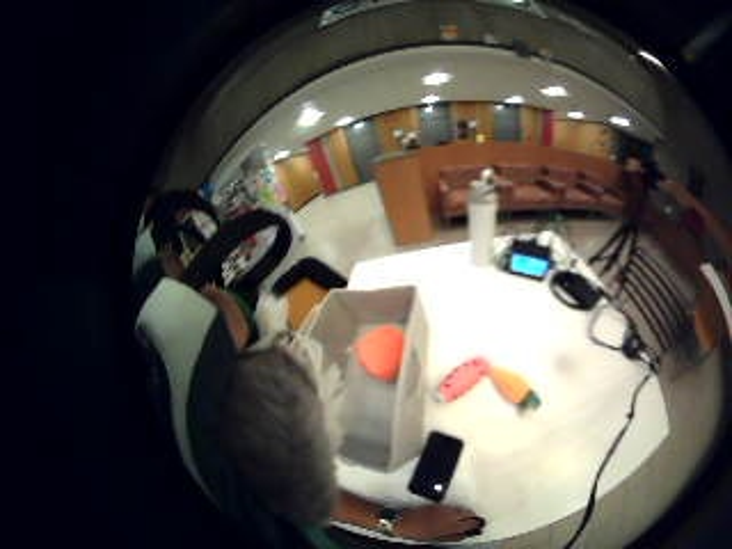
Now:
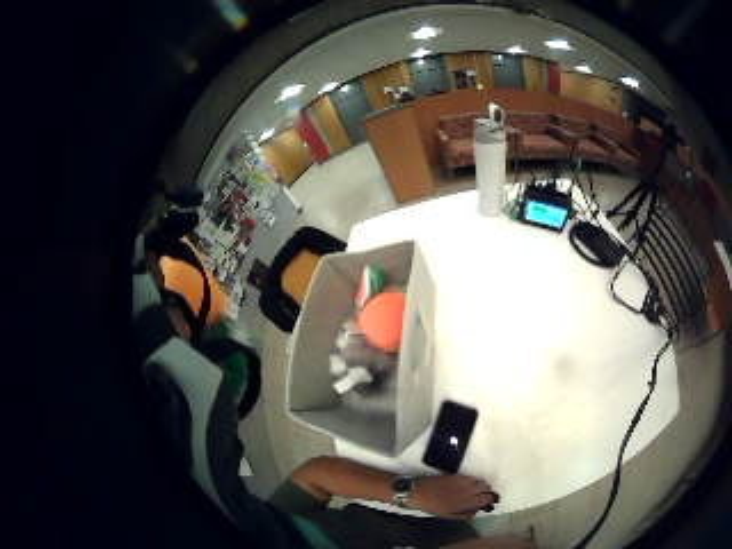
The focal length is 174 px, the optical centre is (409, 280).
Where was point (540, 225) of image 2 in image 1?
[524, 275]
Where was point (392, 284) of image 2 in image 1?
[392, 322]
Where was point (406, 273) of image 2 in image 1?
[405, 313]
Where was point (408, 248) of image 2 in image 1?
[408, 291]
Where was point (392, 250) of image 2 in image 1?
[393, 292]
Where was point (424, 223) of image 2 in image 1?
[422, 269]
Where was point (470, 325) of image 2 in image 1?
[458, 363]
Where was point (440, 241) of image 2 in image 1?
[435, 287]
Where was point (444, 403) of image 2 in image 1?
[432, 434]
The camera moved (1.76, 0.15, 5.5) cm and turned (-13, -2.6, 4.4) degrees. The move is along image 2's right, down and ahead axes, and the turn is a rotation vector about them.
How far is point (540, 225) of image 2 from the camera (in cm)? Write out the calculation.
Same point in image 1: (524, 275)
Lens distortion: too large to triangulate
Depth by eye ≈ 40.2 cm
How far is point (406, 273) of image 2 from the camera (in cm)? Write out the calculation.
Same point in image 1: (405, 313)
Lens distortion: small
Without the rotation = (405, 313) rotated by (13, 2.6, -4.4) degrees = (414, 273)
Disparity in x = 414 - 406 = 8 px, too small to triangulate
Depth by eye ≈ 40.2 cm
